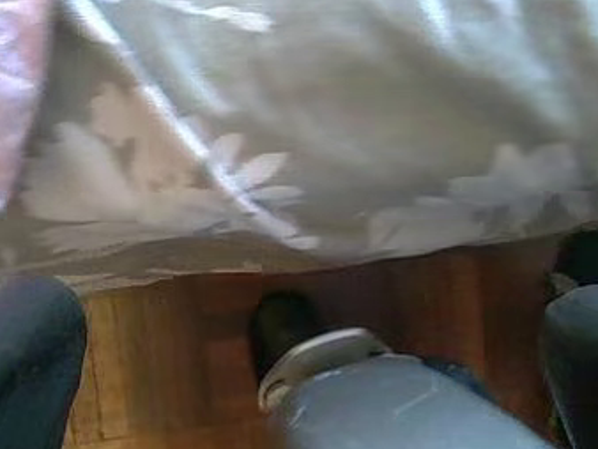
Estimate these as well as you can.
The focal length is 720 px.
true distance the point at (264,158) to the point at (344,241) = 6.4cm
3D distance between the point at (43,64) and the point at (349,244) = 13.2cm
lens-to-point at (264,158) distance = 21.9cm
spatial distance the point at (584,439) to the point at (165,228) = 16.5cm
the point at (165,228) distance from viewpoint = 23.3cm
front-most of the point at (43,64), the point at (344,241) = the point at (43,64)
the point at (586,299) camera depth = 9.7cm
